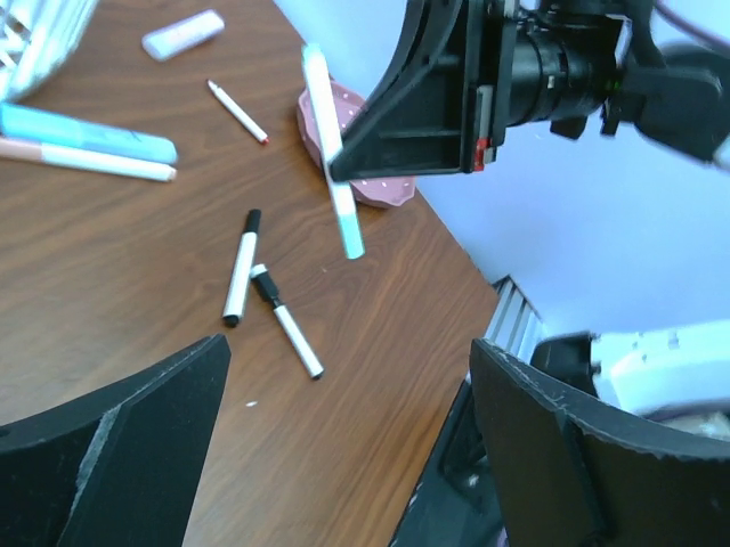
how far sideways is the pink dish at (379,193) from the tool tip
0.8 in right
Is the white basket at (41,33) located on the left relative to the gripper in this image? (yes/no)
yes
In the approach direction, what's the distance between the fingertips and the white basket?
approximately 8.8 in
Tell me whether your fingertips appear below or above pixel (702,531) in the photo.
above
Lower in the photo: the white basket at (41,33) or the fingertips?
the fingertips
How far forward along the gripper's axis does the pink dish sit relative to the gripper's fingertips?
approximately 14.7 in
